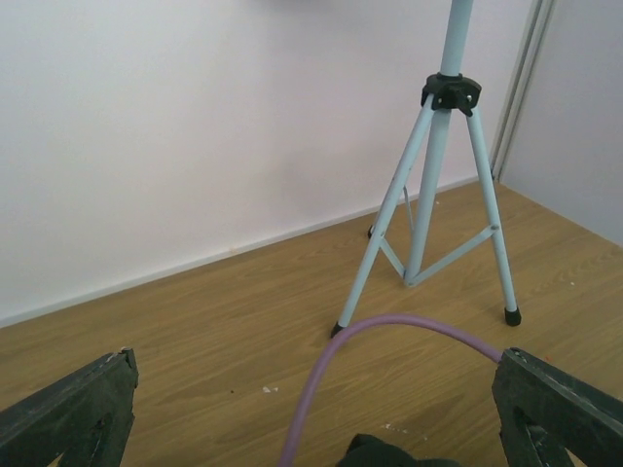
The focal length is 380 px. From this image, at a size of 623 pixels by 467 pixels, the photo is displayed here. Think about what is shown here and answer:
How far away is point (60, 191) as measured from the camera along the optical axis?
19.64 inches

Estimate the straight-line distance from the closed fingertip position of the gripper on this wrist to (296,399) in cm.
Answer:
36.9

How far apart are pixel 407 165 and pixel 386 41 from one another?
1.008 ft

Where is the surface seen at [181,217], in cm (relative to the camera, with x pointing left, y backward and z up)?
(20.3, -60.2, 3.2)

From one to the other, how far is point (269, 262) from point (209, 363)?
0.203 m

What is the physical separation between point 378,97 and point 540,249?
0.380 metres

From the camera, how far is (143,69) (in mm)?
470

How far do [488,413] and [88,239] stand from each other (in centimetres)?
56.6

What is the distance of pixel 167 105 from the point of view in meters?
0.506

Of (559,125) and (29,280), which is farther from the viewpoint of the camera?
(559,125)

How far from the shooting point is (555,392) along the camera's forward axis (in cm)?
7.0

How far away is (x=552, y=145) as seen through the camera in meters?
0.765

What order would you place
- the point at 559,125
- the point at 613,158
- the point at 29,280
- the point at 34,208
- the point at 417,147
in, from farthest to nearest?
the point at 559,125 > the point at 613,158 > the point at 29,280 > the point at 34,208 > the point at 417,147

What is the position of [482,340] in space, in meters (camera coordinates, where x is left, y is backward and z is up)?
(-0.224, -0.493, -0.133)

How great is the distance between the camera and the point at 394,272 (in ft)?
1.974

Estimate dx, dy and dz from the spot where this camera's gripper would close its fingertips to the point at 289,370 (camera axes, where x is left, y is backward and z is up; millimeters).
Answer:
(26, -368, -127)

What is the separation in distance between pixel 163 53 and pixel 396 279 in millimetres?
447

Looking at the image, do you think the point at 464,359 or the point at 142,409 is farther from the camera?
the point at 464,359

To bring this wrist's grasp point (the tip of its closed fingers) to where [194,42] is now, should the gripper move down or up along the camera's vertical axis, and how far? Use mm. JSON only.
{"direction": "up", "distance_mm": 282}

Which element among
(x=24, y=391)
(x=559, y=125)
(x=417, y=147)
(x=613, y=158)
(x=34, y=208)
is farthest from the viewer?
(x=559, y=125)

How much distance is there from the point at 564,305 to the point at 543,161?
0.381 meters

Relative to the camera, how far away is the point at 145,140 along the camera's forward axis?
1.693 ft

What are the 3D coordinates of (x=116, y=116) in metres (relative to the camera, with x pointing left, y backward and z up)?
(0.247, -0.484, 0.155)

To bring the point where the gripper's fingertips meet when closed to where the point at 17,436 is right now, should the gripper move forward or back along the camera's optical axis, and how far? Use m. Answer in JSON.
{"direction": "back", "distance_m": 0.036}

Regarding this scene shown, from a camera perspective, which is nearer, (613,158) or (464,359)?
(464,359)

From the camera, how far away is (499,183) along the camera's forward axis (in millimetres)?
840

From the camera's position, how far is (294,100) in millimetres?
587
